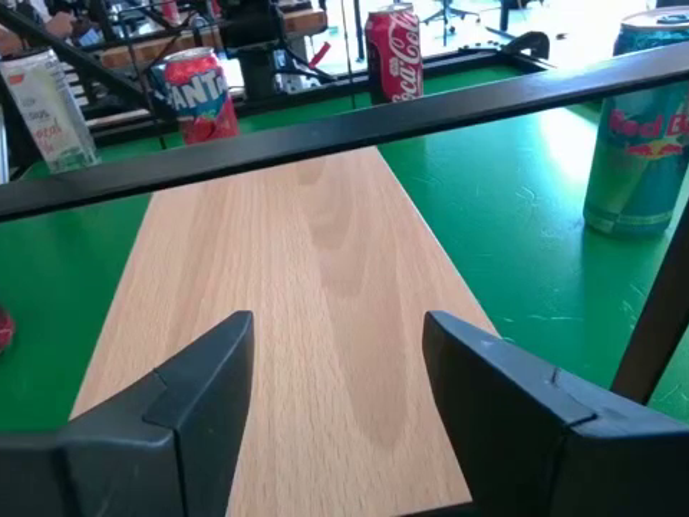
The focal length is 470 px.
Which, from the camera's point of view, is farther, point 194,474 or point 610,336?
point 610,336

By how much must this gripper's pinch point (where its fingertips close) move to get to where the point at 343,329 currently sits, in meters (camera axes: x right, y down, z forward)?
(-0.003, 0.017, 0.123)

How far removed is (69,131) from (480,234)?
46.8cm

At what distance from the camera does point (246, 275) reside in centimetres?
27.8

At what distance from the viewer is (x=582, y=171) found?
1.434 ft

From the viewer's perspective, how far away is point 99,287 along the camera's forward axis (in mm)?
367

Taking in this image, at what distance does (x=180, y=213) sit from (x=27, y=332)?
14.4 centimetres

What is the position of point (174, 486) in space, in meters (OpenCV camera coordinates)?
(-0.021, 0.028, 0.056)

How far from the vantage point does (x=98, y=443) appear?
0.039 metres

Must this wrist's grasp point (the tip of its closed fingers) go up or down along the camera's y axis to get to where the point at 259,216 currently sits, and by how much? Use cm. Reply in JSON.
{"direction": "up", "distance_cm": 5.0}

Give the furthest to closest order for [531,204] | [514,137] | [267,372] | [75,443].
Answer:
[514,137]
[531,204]
[267,372]
[75,443]

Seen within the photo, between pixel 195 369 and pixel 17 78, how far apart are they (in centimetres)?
56.5

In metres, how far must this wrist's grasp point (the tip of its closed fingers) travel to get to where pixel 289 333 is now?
0.130

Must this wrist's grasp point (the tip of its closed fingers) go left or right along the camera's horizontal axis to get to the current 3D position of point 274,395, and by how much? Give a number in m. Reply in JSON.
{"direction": "left", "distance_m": 0.033}

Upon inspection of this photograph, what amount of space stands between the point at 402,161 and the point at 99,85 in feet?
1.724

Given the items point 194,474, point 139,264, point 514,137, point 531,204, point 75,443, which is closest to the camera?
point 75,443

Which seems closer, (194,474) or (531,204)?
(194,474)

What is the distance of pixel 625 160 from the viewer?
0.331m

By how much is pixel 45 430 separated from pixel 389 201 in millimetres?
260

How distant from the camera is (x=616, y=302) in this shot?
0.969 feet

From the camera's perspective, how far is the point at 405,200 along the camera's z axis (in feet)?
1.088

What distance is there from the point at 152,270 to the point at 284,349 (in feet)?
0.397

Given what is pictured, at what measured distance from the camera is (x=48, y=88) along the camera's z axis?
488 mm

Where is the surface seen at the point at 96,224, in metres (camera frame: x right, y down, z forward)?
(-0.253, -0.034, 0.454)

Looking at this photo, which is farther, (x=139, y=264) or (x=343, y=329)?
(x=139, y=264)

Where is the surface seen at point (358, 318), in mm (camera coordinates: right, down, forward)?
(6, 30, 238)

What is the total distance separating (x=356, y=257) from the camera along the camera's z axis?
280 mm
